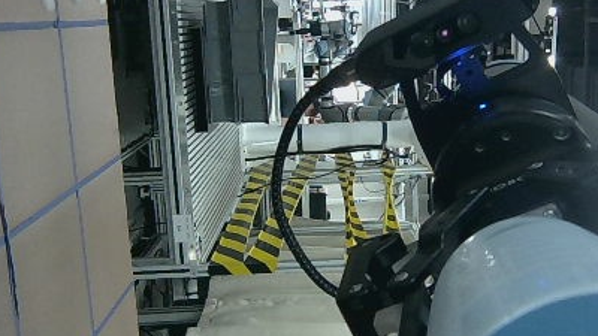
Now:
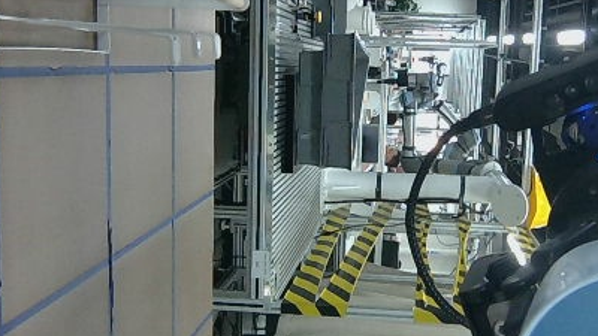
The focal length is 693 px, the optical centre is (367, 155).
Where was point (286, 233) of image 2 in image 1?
[207, 194]
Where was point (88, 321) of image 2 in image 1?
out of view
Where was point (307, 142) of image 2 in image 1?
[220, 98]
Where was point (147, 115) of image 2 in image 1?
[33, 77]
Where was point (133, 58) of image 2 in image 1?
[9, 14]
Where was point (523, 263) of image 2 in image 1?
moved
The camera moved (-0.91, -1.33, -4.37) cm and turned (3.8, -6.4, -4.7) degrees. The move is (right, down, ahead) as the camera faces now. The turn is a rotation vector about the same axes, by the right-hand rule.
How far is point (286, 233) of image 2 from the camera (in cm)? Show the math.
In image 1: (207, 194)
Lens distortion: small
Corrected for the turn = (207, 194) rotated by (-3.8, 6.4, 4.7) degrees = (282, 229)
Disparity in x = 282 - 286 = -4 px, too small to triangulate
Estimated depth: about 219.6 cm
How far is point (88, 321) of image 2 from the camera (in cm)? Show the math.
In image 1: out of view, so can't triangulate
Estimated depth: about 83.2 cm
